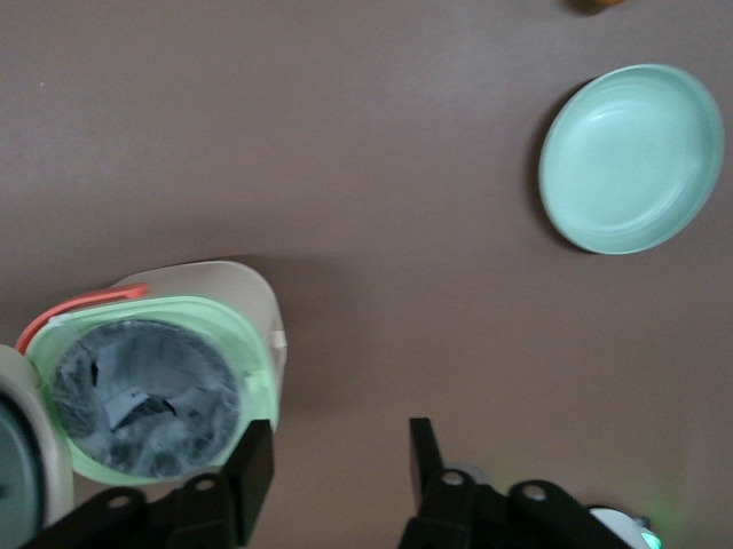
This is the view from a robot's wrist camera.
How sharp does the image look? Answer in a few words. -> Slightly soft and grainy
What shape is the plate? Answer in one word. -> Round
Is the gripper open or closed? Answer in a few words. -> It is open
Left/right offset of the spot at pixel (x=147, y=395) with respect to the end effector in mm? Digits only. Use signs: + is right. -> -162
